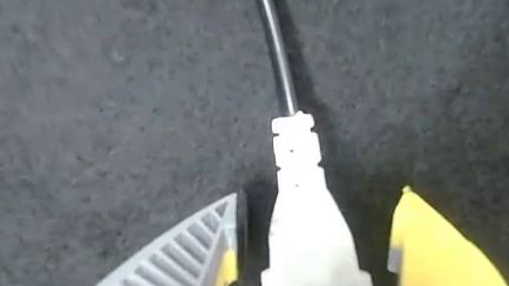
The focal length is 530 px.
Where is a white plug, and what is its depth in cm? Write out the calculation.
Position in the image: (314, 272)
Opposite edges: (270, 257), (348, 229)
Span in pixels = √((348 − 270)² + (257 − 229)²) = 83 px
Real span ≈ 1.7 cm
Depth = focal length × real span / span in pixels = 530 × 1.7 / 83 = 10.9 cm
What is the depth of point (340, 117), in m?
0.113
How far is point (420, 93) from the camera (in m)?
0.110
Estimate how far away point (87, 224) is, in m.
0.127
